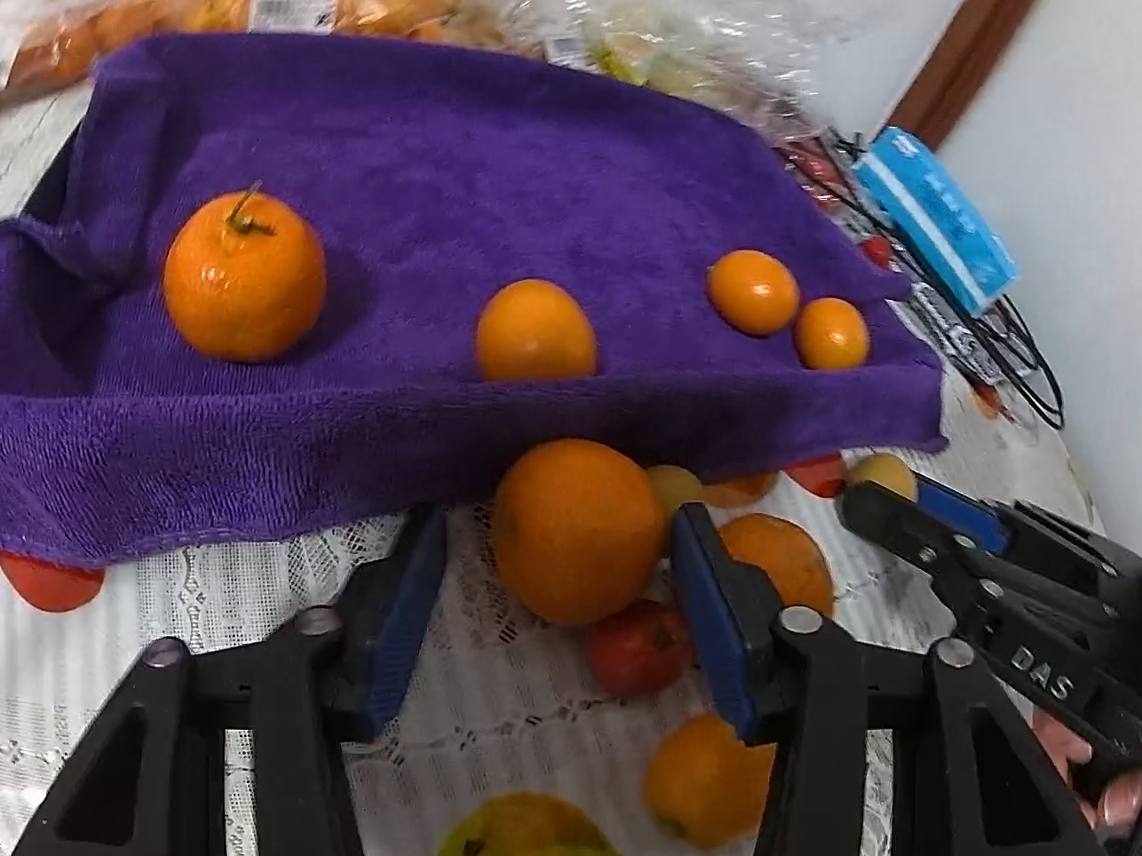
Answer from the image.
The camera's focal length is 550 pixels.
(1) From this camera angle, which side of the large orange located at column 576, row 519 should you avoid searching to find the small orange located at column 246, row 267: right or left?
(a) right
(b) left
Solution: (a)
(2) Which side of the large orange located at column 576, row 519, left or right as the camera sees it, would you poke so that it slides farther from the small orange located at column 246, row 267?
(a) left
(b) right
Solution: (a)
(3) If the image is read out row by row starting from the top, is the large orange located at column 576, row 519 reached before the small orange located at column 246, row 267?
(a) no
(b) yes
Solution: (a)
